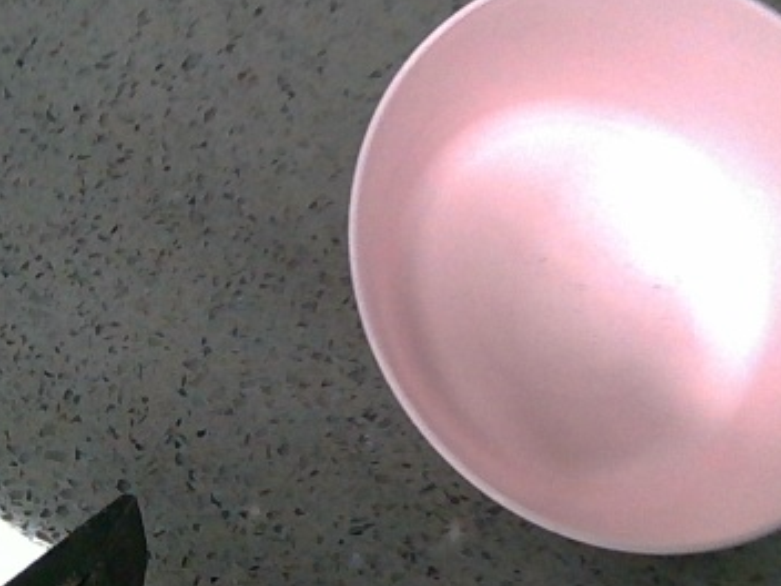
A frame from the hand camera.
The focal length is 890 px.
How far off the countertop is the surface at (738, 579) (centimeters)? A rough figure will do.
0 centimetres
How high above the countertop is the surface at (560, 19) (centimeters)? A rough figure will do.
4 centimetres
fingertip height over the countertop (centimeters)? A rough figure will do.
10 centimetres
